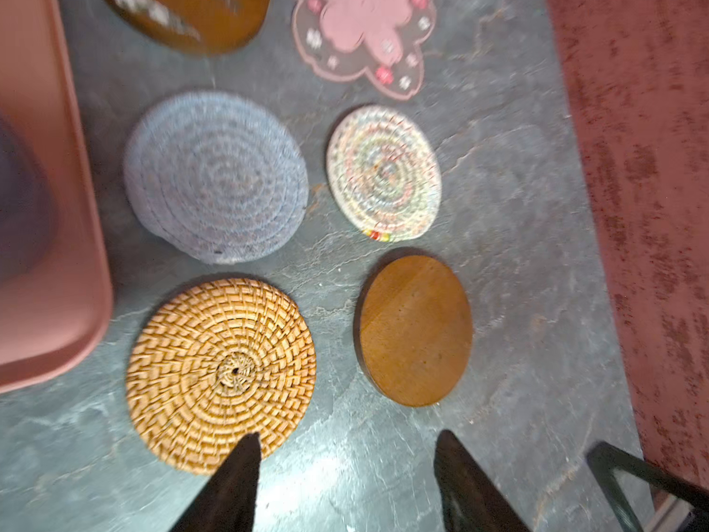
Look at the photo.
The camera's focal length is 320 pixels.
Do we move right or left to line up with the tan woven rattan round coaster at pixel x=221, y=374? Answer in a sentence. To reach the tan woven rattan round coaster at pixel x=221, y=374, the hand has to go left.
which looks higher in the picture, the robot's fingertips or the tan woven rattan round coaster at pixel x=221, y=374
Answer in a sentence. In the picture, the tan woven rattan round coaster at pixel x=221, y=374 appears higher than the robot's fingertips.
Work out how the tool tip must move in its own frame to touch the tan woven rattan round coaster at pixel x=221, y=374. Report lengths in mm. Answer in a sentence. Go 74 mm to the left, 53 mm down and 85 mm forward.
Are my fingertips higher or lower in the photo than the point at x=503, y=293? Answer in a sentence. The fingertips are lower in the photo.
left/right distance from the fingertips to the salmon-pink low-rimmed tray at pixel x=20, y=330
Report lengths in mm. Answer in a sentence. The lateral offset of the salmon-pink low-rimmed tray at pixel x=20, y=330 from the gripper fingertips is 158 mm to the left.
